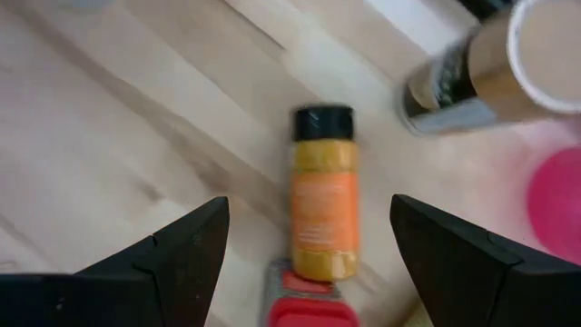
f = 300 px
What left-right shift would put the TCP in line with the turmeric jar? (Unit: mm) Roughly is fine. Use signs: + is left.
-11
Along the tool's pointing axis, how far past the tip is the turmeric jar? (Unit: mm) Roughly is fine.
71
